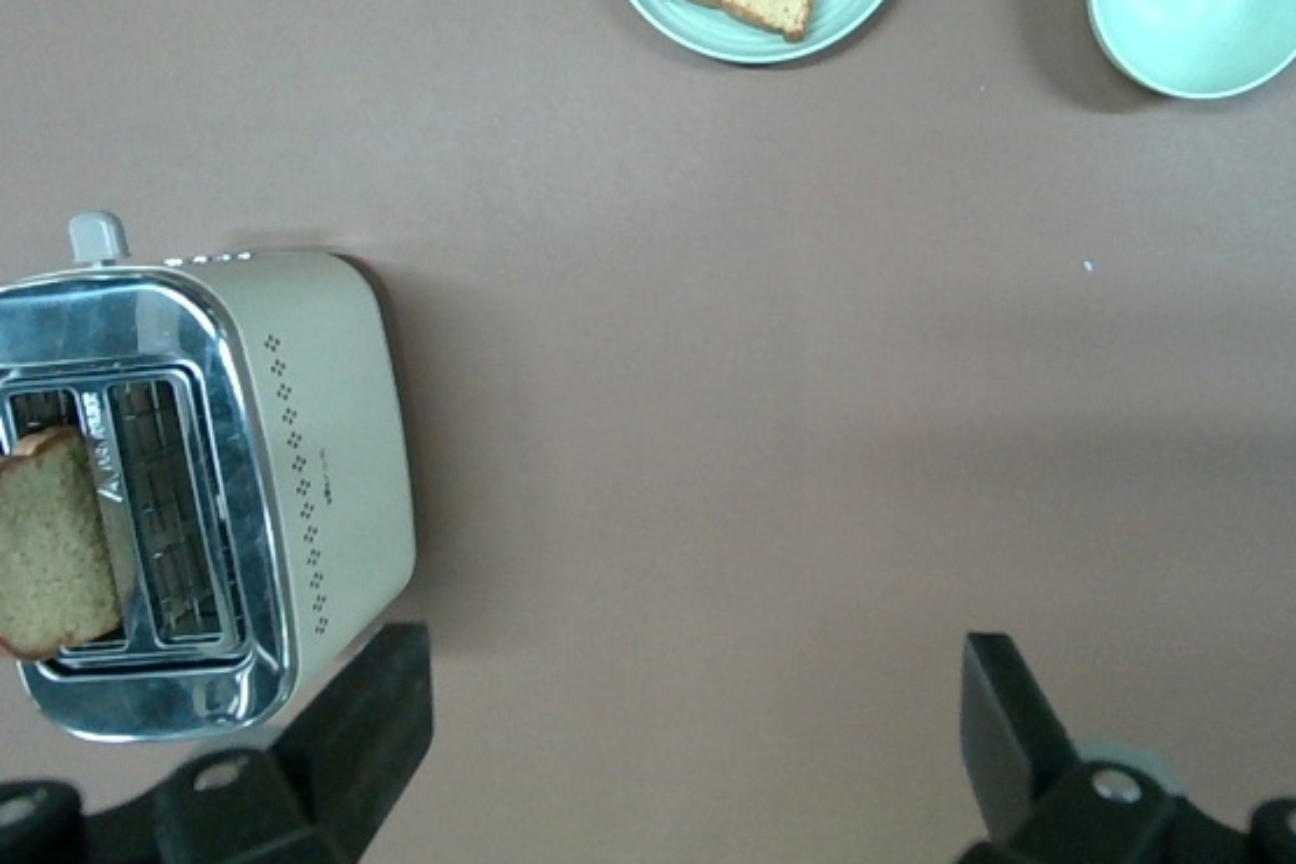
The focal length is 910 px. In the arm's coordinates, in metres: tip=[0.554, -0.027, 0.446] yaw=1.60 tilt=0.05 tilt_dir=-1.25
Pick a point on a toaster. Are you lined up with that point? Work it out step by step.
Toaster: pixel (225, 381)
Spot straight below the gripper: (772, 362)
Error right in the image ≈ -0.269 m
Error up in the image ≈ 0.016 m (measured parallel to the ground, though from here the point appears below the landing spot)
Image right, in the arm's axes = (cos(yaw), sin(yaw)) = (cos(1.60), sin(1.60)) = (-0.029, 1.000)
Image up, in the arm's axes = (-sin(yaw), cos(yaw)) = (-1.000, -0.029)
Move = error right × image right + error up × image up = -0.269 × (-0.029, 1.000) + 0.016 × (-1.000, -0.029) = (-0.008, -0.269) m
Goal = tip + move = (0.554, -0.027) + (-0.008, -0.269) = (0.546, -0.296) m
Distance to move = √((-0.008)² + (-0.269)²) = 0.269 m
Lined up (within 0.02 m)? 0.269 ≥ 0.02, so no
